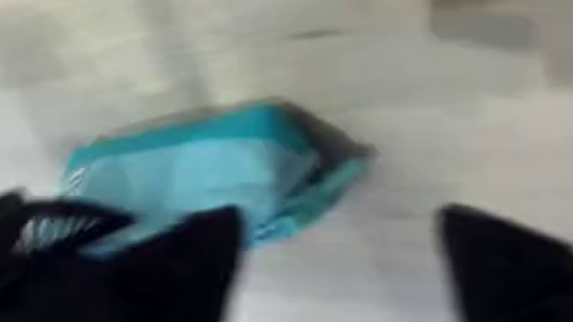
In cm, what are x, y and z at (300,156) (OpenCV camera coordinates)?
(0.8, -0.2, 35.2)

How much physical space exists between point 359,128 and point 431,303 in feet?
0.405

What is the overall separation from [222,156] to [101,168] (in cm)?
8.8

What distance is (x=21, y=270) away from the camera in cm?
34.2

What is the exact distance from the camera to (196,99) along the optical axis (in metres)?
0.408

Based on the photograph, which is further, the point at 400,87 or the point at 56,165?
the point at 56,165

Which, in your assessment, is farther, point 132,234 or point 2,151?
point 2,151

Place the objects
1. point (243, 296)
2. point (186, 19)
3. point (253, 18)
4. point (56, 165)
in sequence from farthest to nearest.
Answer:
point (56, 165), point (243, 296), point (186, 19), point (253, 18)

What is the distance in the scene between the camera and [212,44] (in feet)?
1.236

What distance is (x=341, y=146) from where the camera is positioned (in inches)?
14.31

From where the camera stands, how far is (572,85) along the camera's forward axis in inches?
10.82

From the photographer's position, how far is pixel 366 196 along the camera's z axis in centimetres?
37.2

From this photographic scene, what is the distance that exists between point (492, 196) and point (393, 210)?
62mm

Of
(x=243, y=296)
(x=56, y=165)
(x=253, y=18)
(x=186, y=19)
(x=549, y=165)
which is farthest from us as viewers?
(x=56, y=165)

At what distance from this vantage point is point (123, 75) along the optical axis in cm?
43.2

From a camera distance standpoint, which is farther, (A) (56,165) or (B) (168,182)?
(A) (56,165)

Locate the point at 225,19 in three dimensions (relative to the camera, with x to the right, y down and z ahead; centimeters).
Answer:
(-3.3, -7.9, 36.3)

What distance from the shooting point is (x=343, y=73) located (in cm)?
33.8

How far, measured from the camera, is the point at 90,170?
15.88 inches

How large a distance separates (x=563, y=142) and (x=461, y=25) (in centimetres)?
7.4

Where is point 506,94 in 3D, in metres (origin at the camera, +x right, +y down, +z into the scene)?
(0.104, -0.032, 0.294)

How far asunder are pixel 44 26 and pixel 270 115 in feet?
0.627

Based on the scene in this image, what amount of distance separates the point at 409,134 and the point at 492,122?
4.6 cm
